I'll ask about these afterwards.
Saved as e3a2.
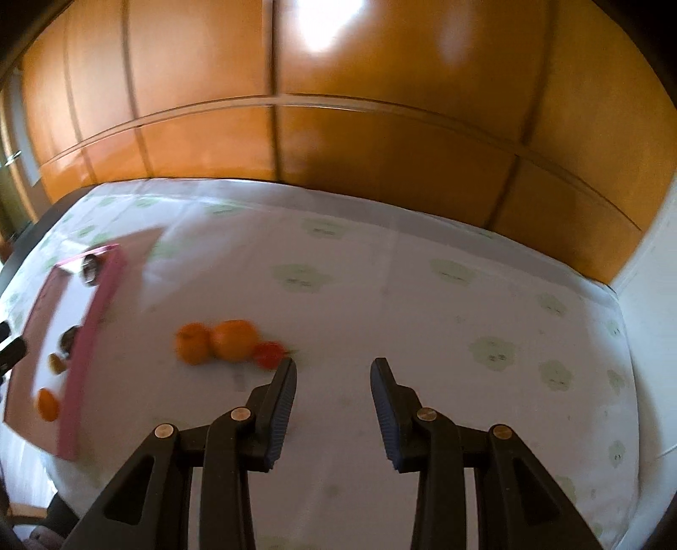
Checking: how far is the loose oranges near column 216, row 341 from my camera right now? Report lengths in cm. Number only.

20.8

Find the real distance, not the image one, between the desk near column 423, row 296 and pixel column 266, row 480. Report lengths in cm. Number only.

24.6

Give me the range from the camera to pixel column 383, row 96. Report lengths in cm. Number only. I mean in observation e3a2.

28.0

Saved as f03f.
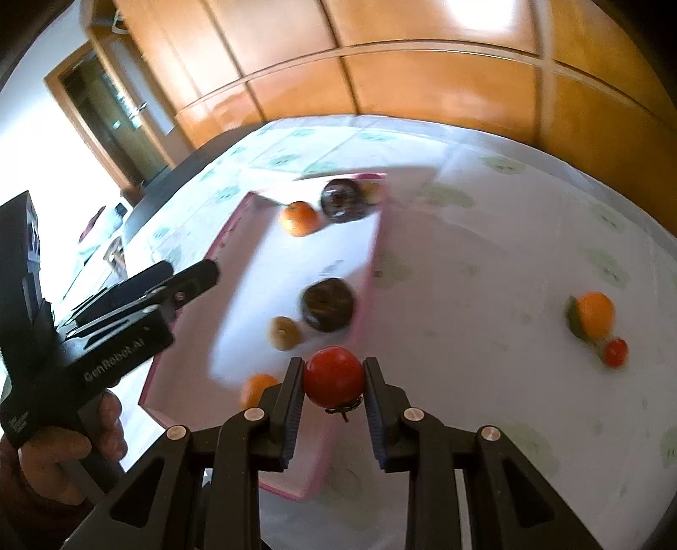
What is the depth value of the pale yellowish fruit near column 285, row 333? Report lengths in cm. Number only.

19.0

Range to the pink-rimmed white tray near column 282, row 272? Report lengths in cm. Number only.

25.6

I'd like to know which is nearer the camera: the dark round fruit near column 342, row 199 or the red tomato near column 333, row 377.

red tomato

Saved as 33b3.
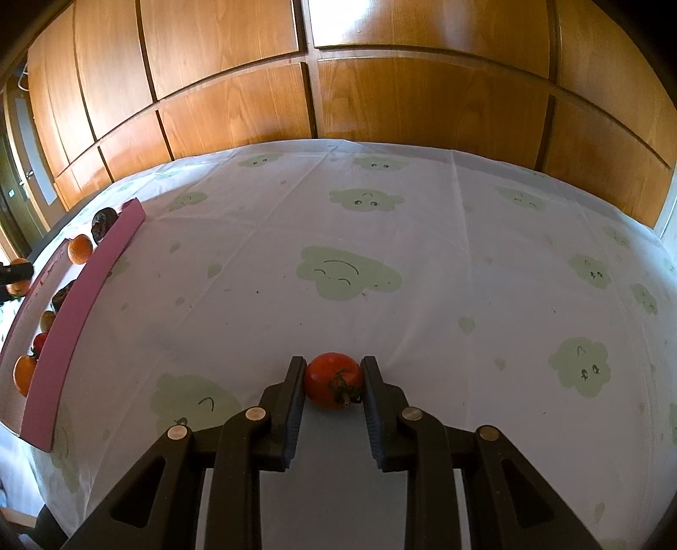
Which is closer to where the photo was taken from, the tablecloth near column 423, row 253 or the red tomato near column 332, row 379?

red tomato

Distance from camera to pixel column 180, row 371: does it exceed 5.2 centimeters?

yes

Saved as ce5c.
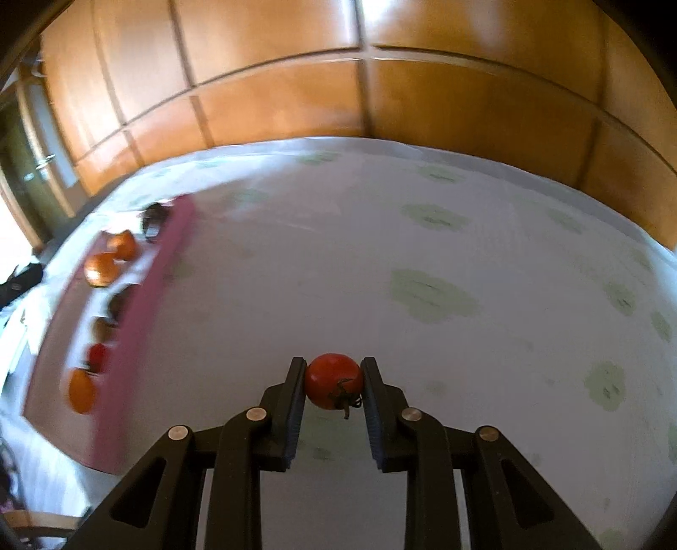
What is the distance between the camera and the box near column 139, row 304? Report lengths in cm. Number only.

17.1

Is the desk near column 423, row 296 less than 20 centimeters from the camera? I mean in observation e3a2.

no

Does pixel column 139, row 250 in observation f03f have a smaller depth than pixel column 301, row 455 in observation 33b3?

no

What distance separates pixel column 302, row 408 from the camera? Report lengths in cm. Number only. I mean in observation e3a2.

20.5

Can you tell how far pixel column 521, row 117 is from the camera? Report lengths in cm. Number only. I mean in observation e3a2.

22.7

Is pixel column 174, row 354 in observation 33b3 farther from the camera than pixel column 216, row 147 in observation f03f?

no

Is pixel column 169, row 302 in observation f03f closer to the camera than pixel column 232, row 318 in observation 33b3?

yes

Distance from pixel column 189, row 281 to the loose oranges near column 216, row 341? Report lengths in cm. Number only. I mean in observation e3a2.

11.6

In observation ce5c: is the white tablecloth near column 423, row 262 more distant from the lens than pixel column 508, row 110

no

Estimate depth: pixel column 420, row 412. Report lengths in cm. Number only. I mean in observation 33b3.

7.9

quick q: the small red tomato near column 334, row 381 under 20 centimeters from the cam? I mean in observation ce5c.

yes

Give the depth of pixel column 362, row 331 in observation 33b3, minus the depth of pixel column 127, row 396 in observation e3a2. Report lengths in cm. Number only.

-4.6

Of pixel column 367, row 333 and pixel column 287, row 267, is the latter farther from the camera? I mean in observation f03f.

yes

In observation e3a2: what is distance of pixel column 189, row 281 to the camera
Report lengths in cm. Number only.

28.0

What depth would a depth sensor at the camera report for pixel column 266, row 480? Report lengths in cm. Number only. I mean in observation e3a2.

16.2

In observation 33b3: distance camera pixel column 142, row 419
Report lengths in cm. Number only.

10.3

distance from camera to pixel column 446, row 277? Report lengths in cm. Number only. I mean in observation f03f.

20.5

